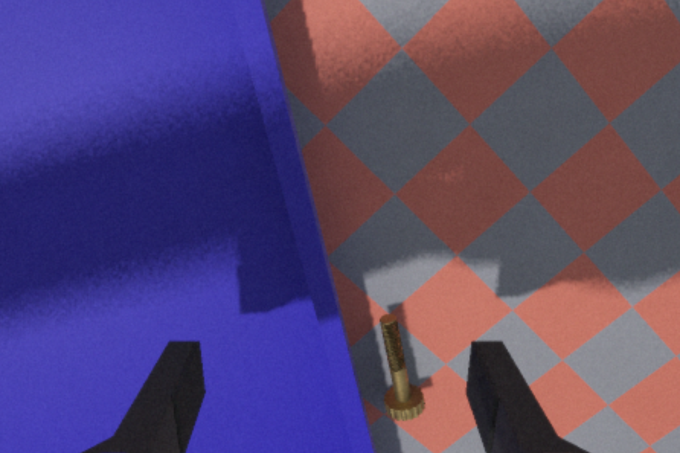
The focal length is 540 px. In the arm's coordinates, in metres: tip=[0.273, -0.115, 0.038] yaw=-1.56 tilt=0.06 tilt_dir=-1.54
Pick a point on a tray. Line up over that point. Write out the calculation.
Tray: at (86, 220)
Spot straight below the gripper: (331, 329)
Error right in the image ~ -0.074 m
Error up in the image ~ 0.032 m
Image right, in the arm's axes = (cos(yaw), sin(yaw)) = (cos(-1.56), sin(-1.56)) = (0.011, -1.000)
Image up, in the arm's axes = (-sin(yaw), cos(yaw)) = (1.000, 0.011)
Move = error right * image right + error up * image up = -0.074 * (0.011, -1.000) + 0.032 * (1.000, 0.011) = (0.031, 0.074) m
Goal = tip + move = (0.273, -0.115) + (0.031, 0.074) = (0.304, -0.041) m
Distance to move = sqrt(0.031**2 + 0.074**2) = 0.080 m
Already lined up (within 0.02 m)? 0.080 >= 0.02, so no
